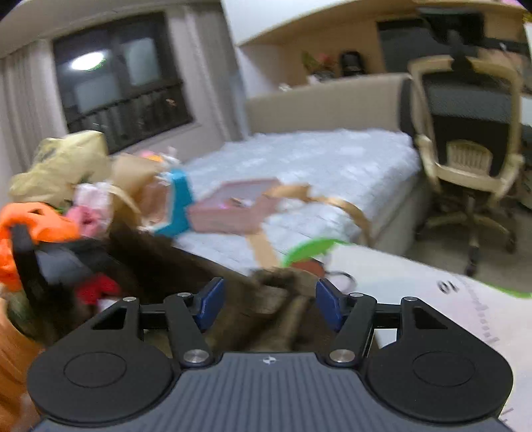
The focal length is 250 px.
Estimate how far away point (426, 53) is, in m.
1.051
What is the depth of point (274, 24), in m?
1.382
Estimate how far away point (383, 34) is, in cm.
119.0
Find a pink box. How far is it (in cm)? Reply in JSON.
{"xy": [237, 207], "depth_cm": 56.3}
